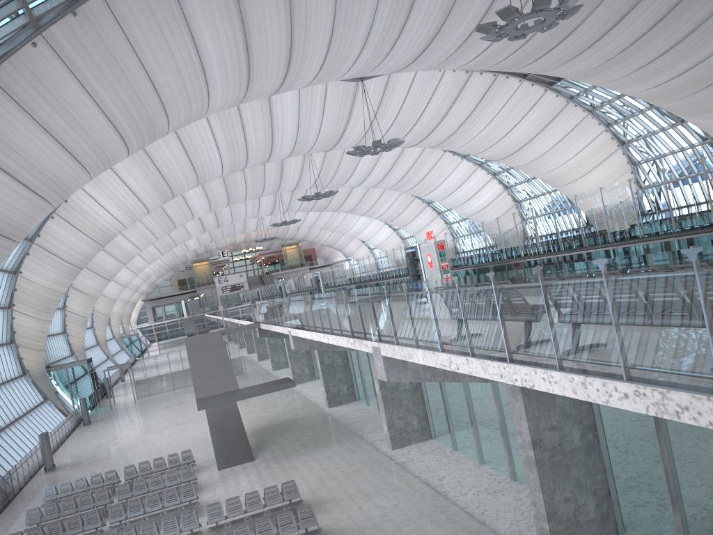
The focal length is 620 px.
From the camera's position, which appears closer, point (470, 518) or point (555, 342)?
point (555, 342)

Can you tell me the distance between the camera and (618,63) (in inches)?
1387

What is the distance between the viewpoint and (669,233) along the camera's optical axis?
1257 cm

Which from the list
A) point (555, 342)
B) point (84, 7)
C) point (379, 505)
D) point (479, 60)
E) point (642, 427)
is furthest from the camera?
point (479, 60)

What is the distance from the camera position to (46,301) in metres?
41.7

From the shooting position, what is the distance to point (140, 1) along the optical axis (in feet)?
70.4

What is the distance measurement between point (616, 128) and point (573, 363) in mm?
48985

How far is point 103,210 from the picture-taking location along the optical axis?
40.8m

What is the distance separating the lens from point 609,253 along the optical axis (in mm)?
12134

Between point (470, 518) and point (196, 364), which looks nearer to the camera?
point (470, 518)

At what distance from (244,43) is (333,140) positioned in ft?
75.7

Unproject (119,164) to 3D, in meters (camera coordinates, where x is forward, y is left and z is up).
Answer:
(38.86, 14.92, 6.46)

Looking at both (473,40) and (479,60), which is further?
(479,60)

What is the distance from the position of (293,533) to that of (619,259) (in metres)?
13.7

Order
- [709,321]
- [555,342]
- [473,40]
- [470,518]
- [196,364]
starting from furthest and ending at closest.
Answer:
[473,40] → [196,364] → [470,518] → [555,342] → [709,321]

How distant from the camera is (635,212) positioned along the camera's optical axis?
13.3 m

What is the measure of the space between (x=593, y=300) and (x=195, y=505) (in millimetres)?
16710

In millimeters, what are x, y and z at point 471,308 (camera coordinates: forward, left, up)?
(7717, -1440, -509)

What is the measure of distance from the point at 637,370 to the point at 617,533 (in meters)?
9.67

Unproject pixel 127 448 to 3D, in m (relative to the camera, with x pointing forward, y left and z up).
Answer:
(31.41, 11.67, -9.19)

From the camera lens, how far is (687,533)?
1105 centimetres

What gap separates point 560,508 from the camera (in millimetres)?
12605

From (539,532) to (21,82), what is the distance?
68.8 ft
